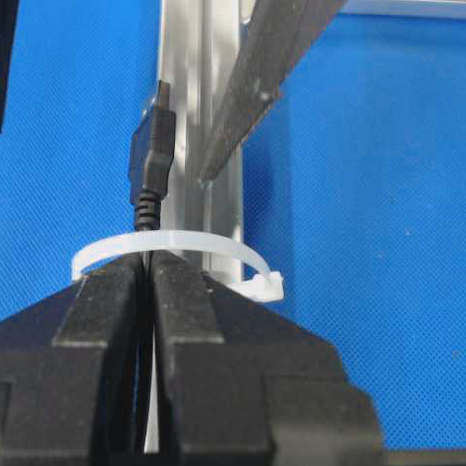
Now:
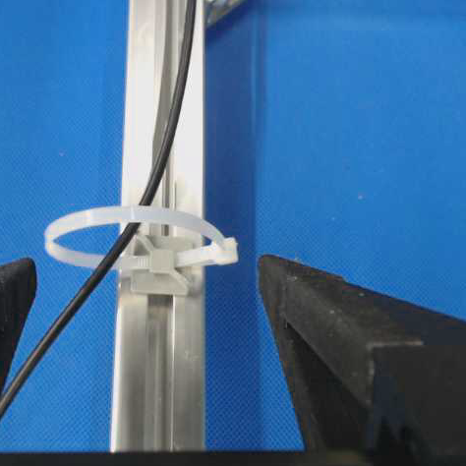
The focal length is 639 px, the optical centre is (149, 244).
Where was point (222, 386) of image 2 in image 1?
hidden
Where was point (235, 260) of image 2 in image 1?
[281, 297]
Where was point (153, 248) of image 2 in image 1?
hidden
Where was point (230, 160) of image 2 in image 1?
[266, 192]
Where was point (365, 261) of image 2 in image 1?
[416, 302]
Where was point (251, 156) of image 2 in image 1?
[288, 188]
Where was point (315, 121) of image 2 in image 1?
[356, 152]
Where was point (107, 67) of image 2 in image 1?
[134, 93]
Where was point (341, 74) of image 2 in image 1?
[382, 104]
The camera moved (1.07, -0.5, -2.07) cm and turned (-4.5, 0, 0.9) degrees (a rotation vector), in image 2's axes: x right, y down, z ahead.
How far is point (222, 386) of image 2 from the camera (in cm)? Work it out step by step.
Match in image 1: hidden, so can't triangulate
Estimated depth ≈ 22.9 cm
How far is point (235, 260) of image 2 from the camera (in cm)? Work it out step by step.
Match in image 1: (281, 297)
Lens distortion: small
With the camera's turn undone = (281, 297) rotated by (4.5, 0, -0.9) degrees = (281, 245)
Parallax in x = 281 − 235 = 46 px
Pixels from centre = 281 − 149 = 132 px
Depth = (focal length × move right − pixels from centre × move ahead) / parallax = (639 × 1.07 − 132 × (-2.07)) / 46 = (683.73 − (-273.24)) / 46 = 956.97 / 46 = 20.8 cm
